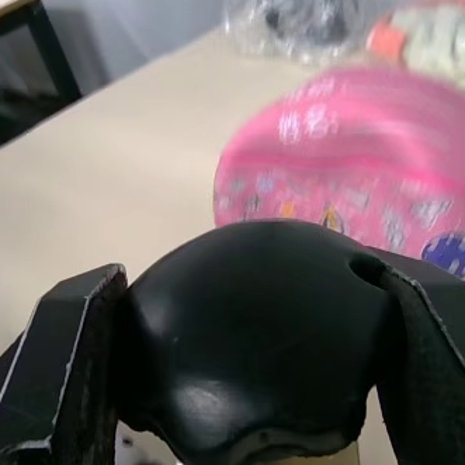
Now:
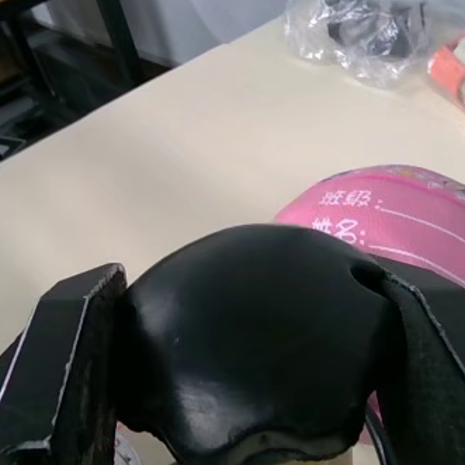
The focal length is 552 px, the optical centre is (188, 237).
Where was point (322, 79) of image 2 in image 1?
[266, 70]
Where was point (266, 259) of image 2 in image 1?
on the gripper
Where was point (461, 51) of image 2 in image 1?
[397, 20]
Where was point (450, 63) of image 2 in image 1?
[388, 34]
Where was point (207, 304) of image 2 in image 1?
on the gripper
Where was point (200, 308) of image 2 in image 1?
on the gripper
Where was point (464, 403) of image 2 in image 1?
on the gripper
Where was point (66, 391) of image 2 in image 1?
on the gripper
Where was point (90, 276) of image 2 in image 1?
on the gripper
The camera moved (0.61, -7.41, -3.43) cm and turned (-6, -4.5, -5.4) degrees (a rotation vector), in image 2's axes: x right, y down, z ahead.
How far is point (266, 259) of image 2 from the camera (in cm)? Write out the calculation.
Same point in image 1: it moves with the camera, so can't triangulate
Depth ≈ 8.5 cm
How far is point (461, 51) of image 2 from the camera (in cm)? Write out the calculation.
Same point in image 1: (397, 20)
Lens distortion: small
Corrected for the turn = (397, 20) rotated by (6, 4.5, 5.4) degrees = (484, -34)
Disparity in y = -34 - 51 = -85 px
Pixels from centre = -34 - 237 = -271 px
Depth = (focal length * move down - pixels from centre * move ahead) / disparity = (552 * (-7.41) - (-271) * (-3.43)) / (-85) = (-4090.32 - 929.53) / (-85) = -5019.85 / (-85) = 59.1 cm
